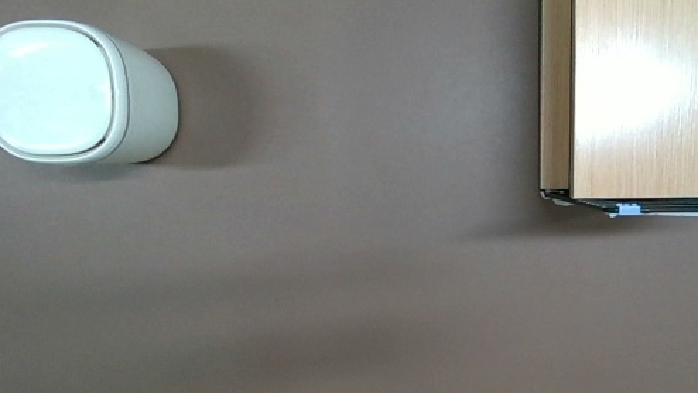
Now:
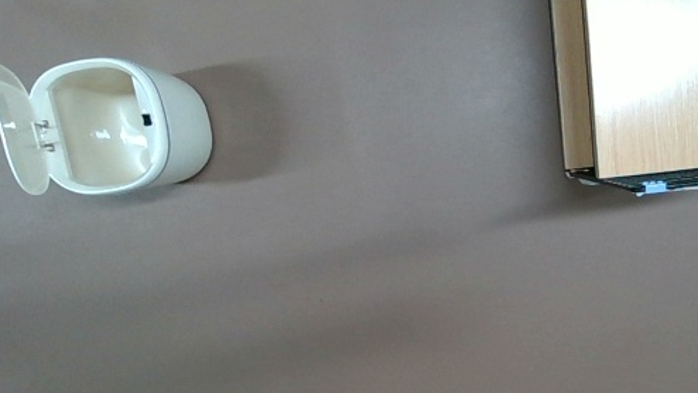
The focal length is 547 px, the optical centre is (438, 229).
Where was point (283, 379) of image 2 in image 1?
[226, 380]
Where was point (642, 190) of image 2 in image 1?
[615, 211]
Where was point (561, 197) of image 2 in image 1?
[535, 217]
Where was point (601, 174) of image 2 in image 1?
[576, 194]
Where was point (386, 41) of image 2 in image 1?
[371, 40]
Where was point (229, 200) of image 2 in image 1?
[190, 186]
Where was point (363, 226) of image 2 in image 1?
[328, 228]
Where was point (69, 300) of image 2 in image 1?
[4, 276]
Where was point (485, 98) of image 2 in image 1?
[466, 108]
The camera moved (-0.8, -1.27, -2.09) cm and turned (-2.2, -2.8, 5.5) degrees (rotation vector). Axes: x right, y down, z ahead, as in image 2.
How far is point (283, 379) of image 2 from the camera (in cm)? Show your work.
In image 1: (226, 380)
Lens distortion: small
Corrected for the turn = (226, 380) rotated by (2.2, 2.8, -5.5) degrees = (272, 373)
Disparity in x = 272 - 283 = -11 px
Pixels from centre = 272 - 438 = -166 px
Depth = (focal length * move right - pixels from centre * move ahead) / disparity = (547 * (-0.8) - (-166) * (-2.09)) / (-11) = (-437.6 - 346.94) / (-11) = -784.54 / (-11) = 71.3 cm
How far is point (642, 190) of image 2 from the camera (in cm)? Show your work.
In image 1: (615, 211)
Lens distortion: small
Corrected for the turn = (615, 211) rotated by (2.2, 2.8, -5.5) degrees = (642, 171)
Disparity in y = 171 - 190 = -19 px
Pixels from centre = 171 - 229 = -58 px
Depth = (focal length * move down - pixels from centre * move ahead) / disparity = (547 * (-1.27) - (-58) * (-2.09)) / (-19) = (-694.69 - 121.22) / (-19) = -815.91 / (-19) = 42.9 cm
